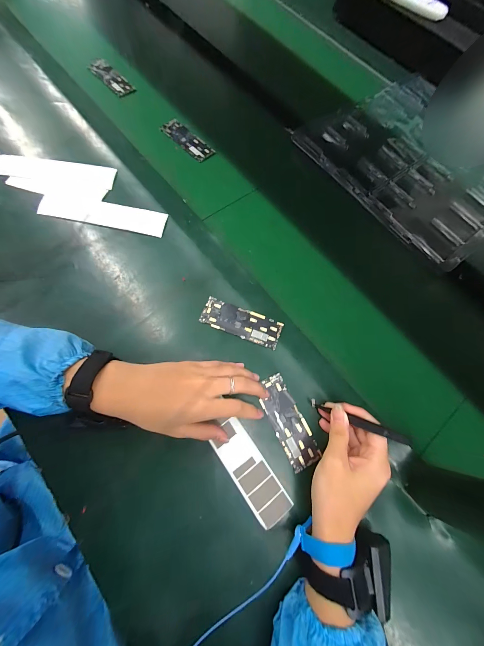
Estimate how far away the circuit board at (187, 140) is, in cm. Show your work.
Edges: (166, 123), (209, 158)
Physical size ≈ 11.5 cm
Size in pixels = √((209 − 166)² + (158 − 123)²) = 55 px
Focal length ≈ 250 px
Depth = focal length × physical size / size in pixels = 250 × 11.5 / 55 = 52.3 cm
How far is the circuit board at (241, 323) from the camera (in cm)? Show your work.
Edges: (202, 309), (280, 337)
Physical size ≈ 12.7 cm
Size in pixels = √((280 − 202)² + (337 − 309)²) = 83 px
Depth = focal length × physical size / size in pixels = 250 × 12.7 / 83 = 38.3 cm
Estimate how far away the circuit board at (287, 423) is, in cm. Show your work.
Edges: (266, 379), (310, 466)
Physical size ≈ 13.6 cm
Size in pixels = √((310 − 266)² + (466 − 379)²) = 97 px
Depth = focal length × physical size / size in pixels = 250 × 13.6 / 97 = 35.1 cm
